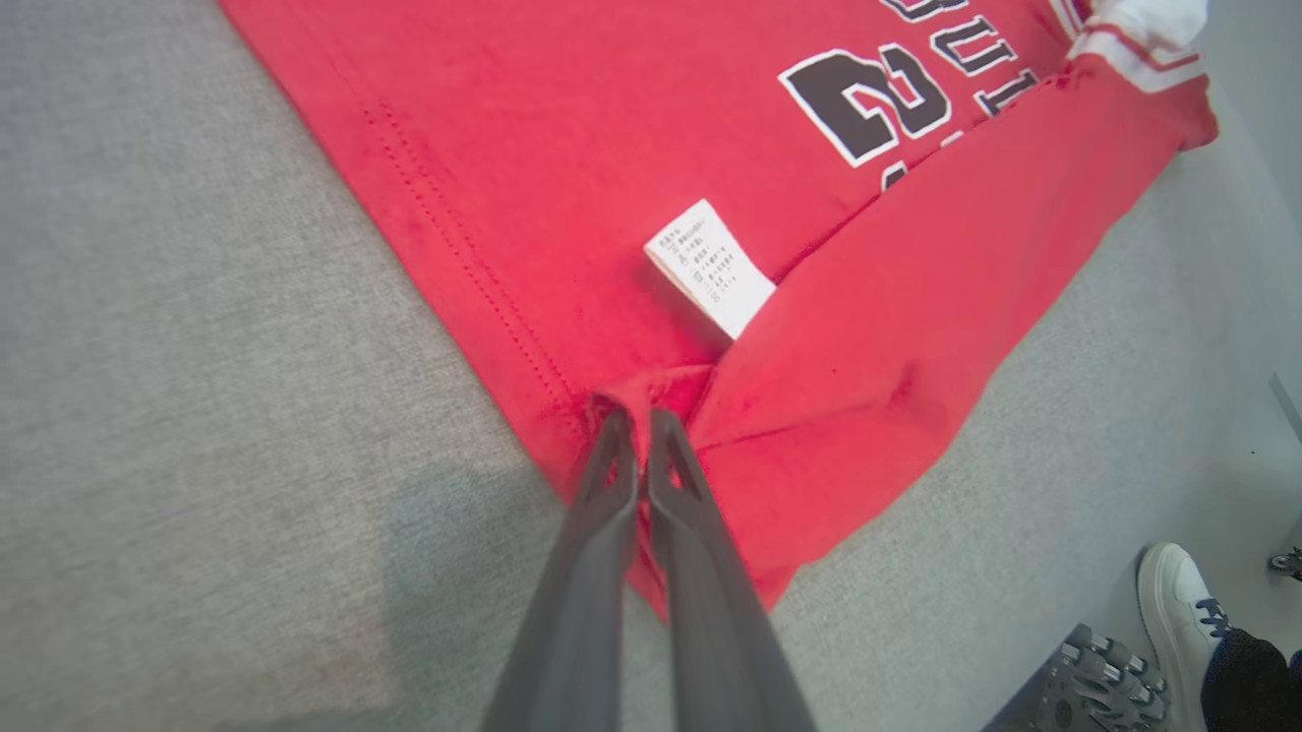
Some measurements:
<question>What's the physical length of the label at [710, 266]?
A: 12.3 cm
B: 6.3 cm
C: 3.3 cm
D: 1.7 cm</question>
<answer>C</answer>
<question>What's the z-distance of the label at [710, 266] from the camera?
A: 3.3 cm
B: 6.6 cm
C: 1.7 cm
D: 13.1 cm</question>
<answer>D</answer>
